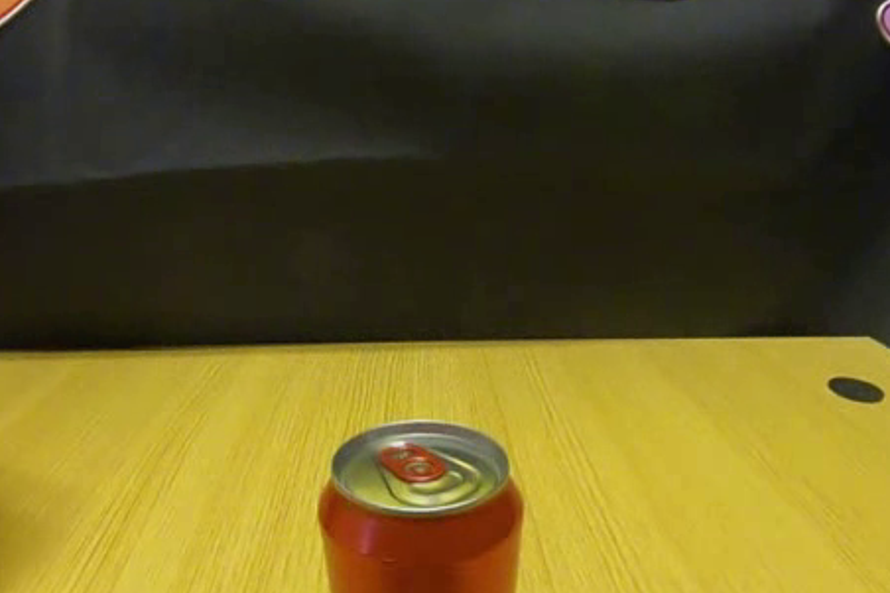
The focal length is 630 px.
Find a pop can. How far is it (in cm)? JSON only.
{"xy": [420, 572], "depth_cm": 16.1}
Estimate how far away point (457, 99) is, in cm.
41.8
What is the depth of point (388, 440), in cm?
18.7
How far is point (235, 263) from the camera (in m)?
0.47
